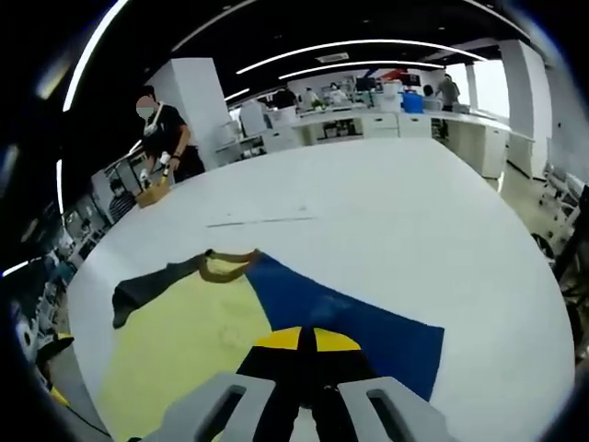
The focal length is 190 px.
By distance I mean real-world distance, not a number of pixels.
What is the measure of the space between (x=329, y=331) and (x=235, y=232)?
13.64 inches

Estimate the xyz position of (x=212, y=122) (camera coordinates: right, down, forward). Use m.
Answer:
(-1.349, -1.694, 2.271)

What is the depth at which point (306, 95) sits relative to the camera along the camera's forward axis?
4252mm

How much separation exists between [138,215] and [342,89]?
5.839 meters

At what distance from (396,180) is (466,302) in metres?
0.339

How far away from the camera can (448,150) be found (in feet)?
1.722

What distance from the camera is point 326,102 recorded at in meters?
4.266

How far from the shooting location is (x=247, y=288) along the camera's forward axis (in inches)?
10.43

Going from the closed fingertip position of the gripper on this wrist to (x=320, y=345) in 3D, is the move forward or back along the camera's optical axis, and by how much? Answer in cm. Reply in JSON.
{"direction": "back", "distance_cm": 4.0}

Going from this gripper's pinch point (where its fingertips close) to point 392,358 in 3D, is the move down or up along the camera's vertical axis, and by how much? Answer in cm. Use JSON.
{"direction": "down", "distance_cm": 5.7}

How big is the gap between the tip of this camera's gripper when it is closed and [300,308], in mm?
102

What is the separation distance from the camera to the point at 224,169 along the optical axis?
3.115 ft

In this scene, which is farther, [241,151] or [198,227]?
[241,151]

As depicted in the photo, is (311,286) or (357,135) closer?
(311,286)

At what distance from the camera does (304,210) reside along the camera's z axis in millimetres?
403

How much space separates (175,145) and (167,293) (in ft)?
4.260

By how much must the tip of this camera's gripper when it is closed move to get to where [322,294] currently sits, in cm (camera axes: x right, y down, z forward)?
(1.2, 1.5, 10.7)

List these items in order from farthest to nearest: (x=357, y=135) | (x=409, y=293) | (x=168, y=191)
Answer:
(x=357, y=135)
(x=168, y=191)
(x=409, y=293)

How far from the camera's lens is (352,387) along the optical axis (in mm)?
54

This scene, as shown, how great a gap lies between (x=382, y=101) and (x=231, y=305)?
2.277 meters

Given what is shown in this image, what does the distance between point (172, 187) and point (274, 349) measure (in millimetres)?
1424

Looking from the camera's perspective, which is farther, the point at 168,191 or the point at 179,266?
the point at 168,191

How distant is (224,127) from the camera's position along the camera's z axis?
209.5cm

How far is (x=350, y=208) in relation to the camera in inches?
14.59

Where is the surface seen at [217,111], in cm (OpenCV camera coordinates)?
(-132.9, -193.2, 233.5)

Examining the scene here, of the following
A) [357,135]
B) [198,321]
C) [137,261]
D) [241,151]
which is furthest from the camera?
[357,135]

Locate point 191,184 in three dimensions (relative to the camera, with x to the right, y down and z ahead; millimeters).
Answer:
(-630, -296, 940)
